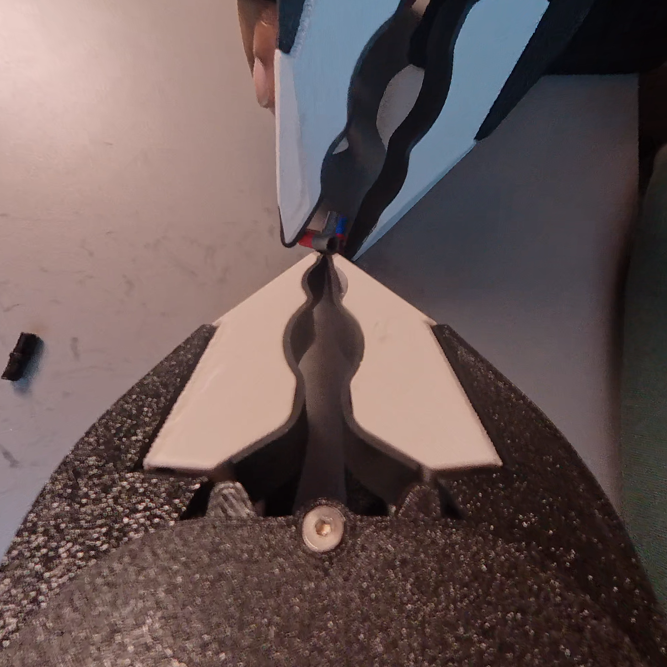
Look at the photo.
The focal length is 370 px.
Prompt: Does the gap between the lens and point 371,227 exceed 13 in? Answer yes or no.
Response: No.

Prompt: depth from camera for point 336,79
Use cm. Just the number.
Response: 10.1

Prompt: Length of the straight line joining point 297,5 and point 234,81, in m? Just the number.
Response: 0.083

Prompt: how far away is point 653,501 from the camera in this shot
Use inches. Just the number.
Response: 6.5

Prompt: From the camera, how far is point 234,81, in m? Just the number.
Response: 0.156

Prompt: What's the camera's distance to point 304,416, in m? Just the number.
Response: 0.082

